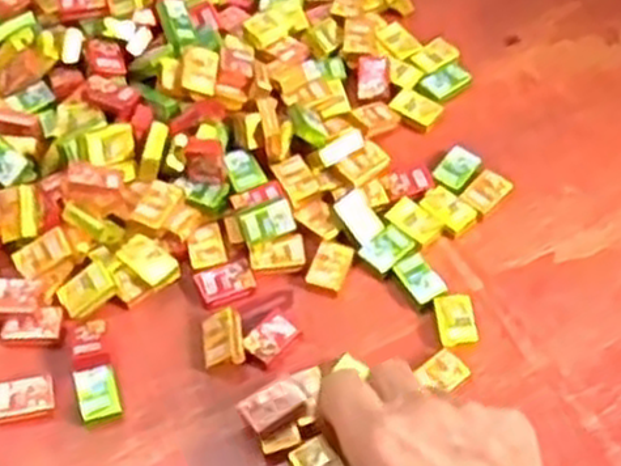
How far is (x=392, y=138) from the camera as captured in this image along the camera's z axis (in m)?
0.513

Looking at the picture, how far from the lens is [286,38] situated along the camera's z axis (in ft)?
1.753

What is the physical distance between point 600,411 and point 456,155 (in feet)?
0.496

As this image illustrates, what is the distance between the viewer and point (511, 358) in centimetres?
44.0

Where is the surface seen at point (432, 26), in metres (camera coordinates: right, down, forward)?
(0.070, -0.119, 0.563)

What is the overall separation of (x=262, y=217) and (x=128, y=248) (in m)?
0.063

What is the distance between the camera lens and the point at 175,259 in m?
0.452

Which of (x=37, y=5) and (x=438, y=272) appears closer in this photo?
(x=438, y=272)

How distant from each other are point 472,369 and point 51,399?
0.184 metres

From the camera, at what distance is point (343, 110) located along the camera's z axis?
52.3 centimetres

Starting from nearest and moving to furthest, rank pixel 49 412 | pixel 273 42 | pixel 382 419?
pixel 382 419 → pixel 49 412 → pixel 273 42

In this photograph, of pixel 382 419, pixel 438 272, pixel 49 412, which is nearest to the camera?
pixel 382 419

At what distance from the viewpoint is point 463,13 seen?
1.875 ft

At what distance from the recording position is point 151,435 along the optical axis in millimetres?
420

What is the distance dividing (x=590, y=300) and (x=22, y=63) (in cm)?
31.2

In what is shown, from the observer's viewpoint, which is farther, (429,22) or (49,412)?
(429,22)

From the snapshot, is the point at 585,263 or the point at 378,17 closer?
the point at 585,263

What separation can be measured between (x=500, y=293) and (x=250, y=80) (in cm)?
16.6

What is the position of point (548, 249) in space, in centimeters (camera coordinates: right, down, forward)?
(11.7, 0.8, 47.5)

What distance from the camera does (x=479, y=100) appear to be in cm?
52.9

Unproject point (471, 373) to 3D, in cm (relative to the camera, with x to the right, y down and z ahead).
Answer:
(7.2, 6.3, 43.4)

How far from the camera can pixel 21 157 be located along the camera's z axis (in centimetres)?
47.5

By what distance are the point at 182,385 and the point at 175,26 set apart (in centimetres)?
19.5
